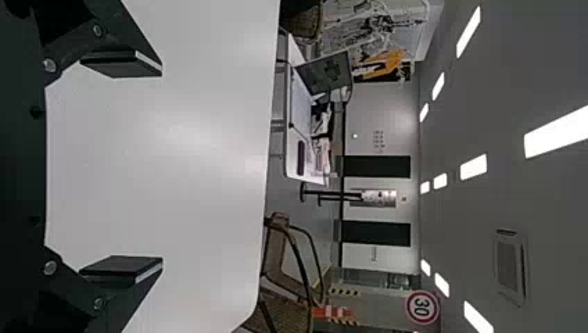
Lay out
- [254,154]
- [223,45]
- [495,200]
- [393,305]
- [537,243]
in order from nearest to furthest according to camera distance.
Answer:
[223,45]
[254,154]
[537,243]
[495,200]
[393,305]

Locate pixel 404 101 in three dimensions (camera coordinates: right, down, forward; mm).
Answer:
(3286, -1969, 9365)

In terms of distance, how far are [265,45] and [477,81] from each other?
17.406 feet

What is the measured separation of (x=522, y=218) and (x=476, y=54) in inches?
115.06

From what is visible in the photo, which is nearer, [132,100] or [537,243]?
[132,100]

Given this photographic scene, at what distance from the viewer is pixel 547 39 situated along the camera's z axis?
3004 millimetres

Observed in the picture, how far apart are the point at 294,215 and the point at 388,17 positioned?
10.305ft

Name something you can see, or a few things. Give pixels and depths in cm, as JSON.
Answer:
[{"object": "printed round sign", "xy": [422, 307], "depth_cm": 426.9}]

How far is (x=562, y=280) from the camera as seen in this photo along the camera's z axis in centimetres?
268.0

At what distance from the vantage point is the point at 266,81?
0.649 m

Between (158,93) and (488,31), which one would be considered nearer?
(158,93)

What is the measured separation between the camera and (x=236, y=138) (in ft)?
1.707

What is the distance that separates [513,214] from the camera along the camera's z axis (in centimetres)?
357.7

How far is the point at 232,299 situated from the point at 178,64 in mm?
375

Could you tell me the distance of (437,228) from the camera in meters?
7.322

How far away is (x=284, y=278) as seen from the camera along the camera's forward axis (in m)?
1.931

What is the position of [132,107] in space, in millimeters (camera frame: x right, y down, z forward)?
(-168, -58, 303)

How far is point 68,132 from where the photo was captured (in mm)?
239
